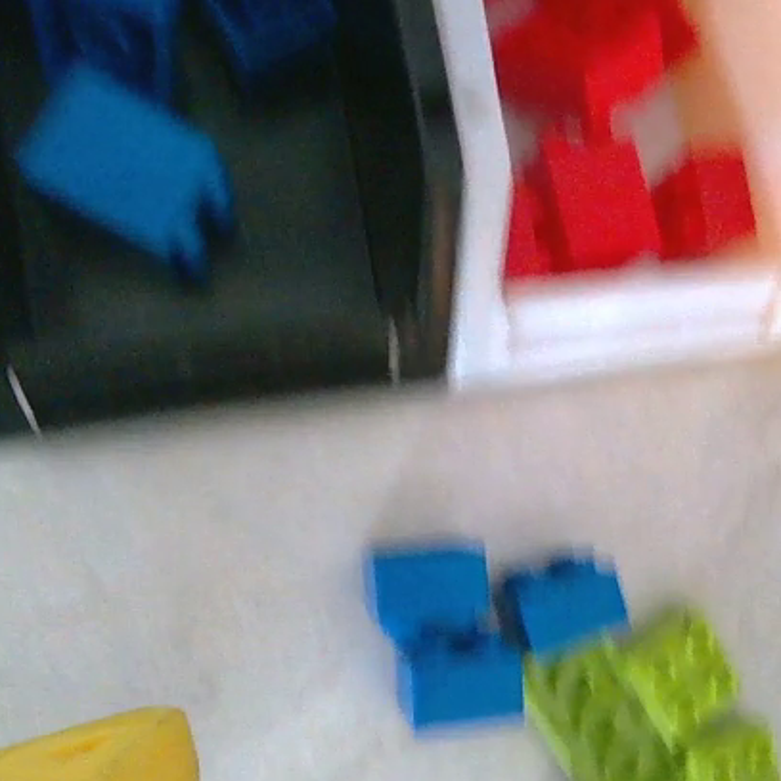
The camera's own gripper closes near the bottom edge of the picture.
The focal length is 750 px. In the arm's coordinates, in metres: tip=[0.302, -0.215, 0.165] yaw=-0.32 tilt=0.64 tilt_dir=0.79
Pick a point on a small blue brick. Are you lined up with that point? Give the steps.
Small blue brick: pixel (456, 678)
Where the gripper would land if lowered straight down: (351, 629)
Offset right in the image ≈ 0.025 m
Offset up in the image ≈ -0.011 m
Image right, in the arm's axes = (cos(yaw), sin(yaw)) = (cos(-0.32), sin(-0.32)) = (0.949, -0.315)
Image up, in the arm's axes = (-sin(yaw), cos(yaw)) = (0.315, 0.949)
Move = offset right × image right + offset up × image up = 0.025 × (0.949, -0.315) + (-0.011) × (0.315, 0.949) = (0.020, -0.018) m
Target = tip + move = (0.302, -0.215) + (0.020, -0.018) = (0.322, -0.233) m
Length of the move = √(0.020² + (-0.018)²) = 0.027 m
Lined up (within 0.02 m)? 0.027 ≥ 0.02, so no
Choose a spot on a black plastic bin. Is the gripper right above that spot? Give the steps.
Black plastic bin: pixel (56, 282)
Where the gripper would land if lowered straight down: (351, 629)
Offset right in the image ≈ -0.085 m
Offset up in the image ≈ 0.101 m
Image right, in the arm's axes = (cos(yaw), sin(yaw)) = (cos(-0.32), sin(-0.32)) = (0.949, -0.315)
Image up, in the arm's axes = (-sin(yaw), cos(yaw)) = (0.315, 0.949)
Move = offset right × image right + offset up × image up = -0.085 × (0.949, -0.315) + 0.101 × (0.315, 0.949) = (-0.049, 0.123) m
Target = tip + move = (0.302, -0.215) + (-0.049, 0.123) = (0.253, -0.092) m
Length of the move = √((-0.049)² + 0.123²) = 0.132 m
Lined up (within 0.02 m)? 0.132 ≥ 0.02, so no
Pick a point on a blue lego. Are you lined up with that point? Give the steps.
Blue lego: pixel (108, 154)
Where the gripper would land if lowered straight down: (351, 629)
Offset right in the image ≈ -0.067 m
Offset up in the image ≈ 0.125 m
Image right, in the arm's axes = (cos(yaw), sin(yaw)) = (cos(-0.32), sin(-0.32)) = (0.949, -0.315)
Image up, in the arm's axes = (-sin(yaw), cos(yaw)) = (0.315, 0.949)
Move = offset right × image right + offset up × image up = -0.067 × (0.949, -0.315) + 0.125 × (0.315, 0.949) = (-0.024, 0.140) m
Target = tip + move = (0.302, -0.215) + (-0.024, 0.140) = (0.278, -0.075) m
Length of the move = √((-0.024)² + 0.140²) = 0.142 m
Lined up (within 0.02 m)? 0.142 ≥ 0.02, so no
